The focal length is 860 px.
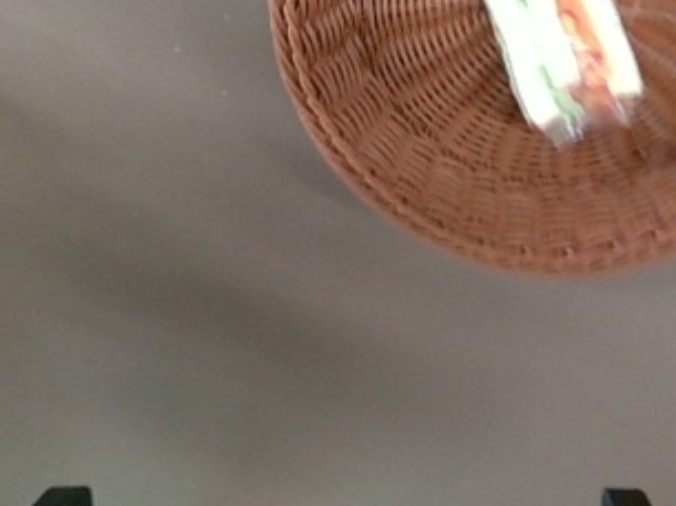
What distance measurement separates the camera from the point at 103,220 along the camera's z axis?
0.560m

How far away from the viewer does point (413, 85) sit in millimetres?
477

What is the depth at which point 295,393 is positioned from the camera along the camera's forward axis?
58.4 cm

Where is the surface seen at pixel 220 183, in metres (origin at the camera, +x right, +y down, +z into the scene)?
(-0.071, -0.043, 0.535)

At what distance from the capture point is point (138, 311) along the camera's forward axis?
582mm

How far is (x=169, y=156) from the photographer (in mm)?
535

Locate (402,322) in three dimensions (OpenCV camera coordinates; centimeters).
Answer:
(4.2, 4.4, 55.0)

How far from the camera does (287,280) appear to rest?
1.813 ft

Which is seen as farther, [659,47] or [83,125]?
[83,125]

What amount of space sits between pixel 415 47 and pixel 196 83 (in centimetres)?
13.4

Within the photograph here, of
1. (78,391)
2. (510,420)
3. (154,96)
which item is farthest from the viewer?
(78,391)

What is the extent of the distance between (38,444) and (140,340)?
4.89 inches

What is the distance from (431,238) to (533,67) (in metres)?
0.128

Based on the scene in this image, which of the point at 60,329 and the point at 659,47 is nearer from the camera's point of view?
the point at 659,47

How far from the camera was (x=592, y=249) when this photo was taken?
0.458 meters

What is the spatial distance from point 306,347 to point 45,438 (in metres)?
0.211

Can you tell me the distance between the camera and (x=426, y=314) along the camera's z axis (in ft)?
1.783

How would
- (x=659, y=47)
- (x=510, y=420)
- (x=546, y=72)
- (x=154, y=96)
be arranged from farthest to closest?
1. (x=510, y=420)
2. (x=154, y=96)
3. (x=659, y=47)
4. (x=546, y=72)

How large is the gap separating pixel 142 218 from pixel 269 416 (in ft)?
0.519

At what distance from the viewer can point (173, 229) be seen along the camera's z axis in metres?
0.553

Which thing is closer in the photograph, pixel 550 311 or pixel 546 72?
pixel 546 72

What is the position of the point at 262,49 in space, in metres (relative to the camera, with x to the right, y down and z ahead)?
(-0.043, -0.117, 0.497)

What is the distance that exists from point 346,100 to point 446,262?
0.409 ft
